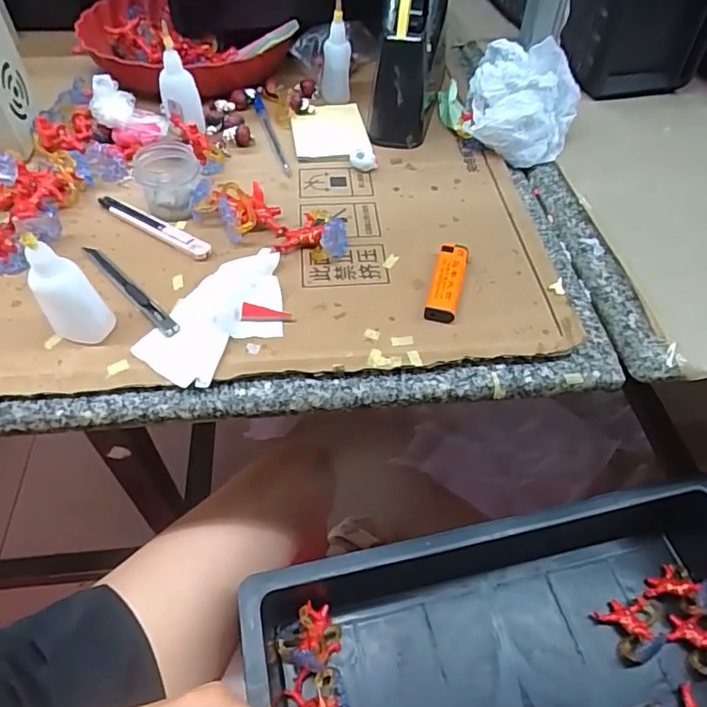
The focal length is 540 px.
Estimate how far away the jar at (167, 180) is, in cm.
47.2
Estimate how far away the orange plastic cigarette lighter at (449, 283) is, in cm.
41.7
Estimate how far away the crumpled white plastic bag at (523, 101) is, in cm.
53.2
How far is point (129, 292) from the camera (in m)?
0.406
